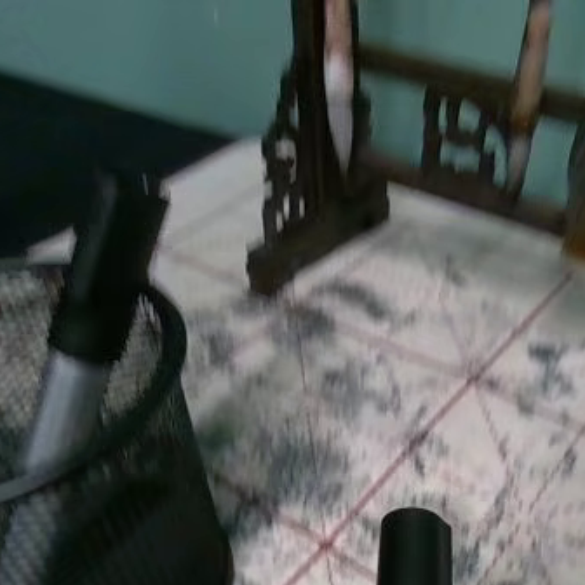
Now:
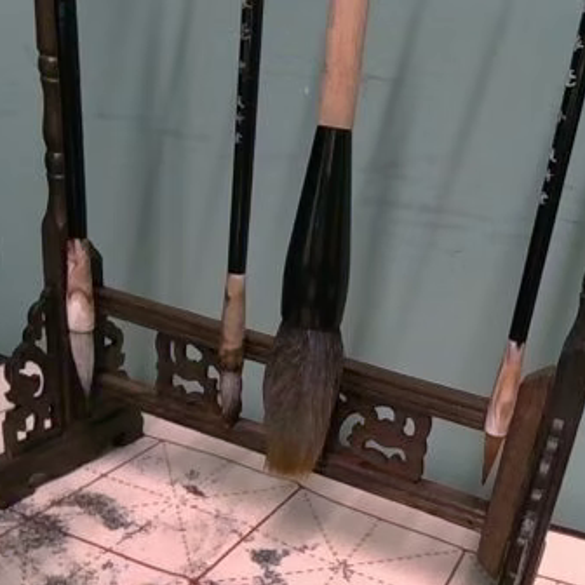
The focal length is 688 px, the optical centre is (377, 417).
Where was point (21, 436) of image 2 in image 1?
[279, 220]
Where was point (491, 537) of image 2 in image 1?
out of view
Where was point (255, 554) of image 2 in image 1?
[532, 349]
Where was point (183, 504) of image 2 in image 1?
[446, 293]
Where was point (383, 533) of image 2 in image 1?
out of view
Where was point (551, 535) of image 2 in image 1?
out of view
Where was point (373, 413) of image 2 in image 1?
out of view
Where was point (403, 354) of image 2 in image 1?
out of view
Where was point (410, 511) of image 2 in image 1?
out of view
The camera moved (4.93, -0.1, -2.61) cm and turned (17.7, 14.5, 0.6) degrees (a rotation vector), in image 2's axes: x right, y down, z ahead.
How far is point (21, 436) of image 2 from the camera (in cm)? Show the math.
In image 1: (279, 220)
Lens distortion: small
Corrected for the turn = (279, 220) rotated by (-17.7, -14.5, -0.6) degrees = (96, 435)
Parallax in x = 96 − 21 = 75 px
Pixels from centre = 96 − 377 = -281 px
Depth = (focal length × move right − pixels from centre × move ahead) ÷ parallax = (688 × 4.93 − (-281) × (-2.61)) ÷ 75 = (3391.84 − 733.41) ÷ 75 = 2658.43 ÷ 75 = 35.4 cm
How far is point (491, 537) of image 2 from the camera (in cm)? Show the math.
In image 1: out of view, so can't triangulate
Estimated depth ≈ 28.3 cm
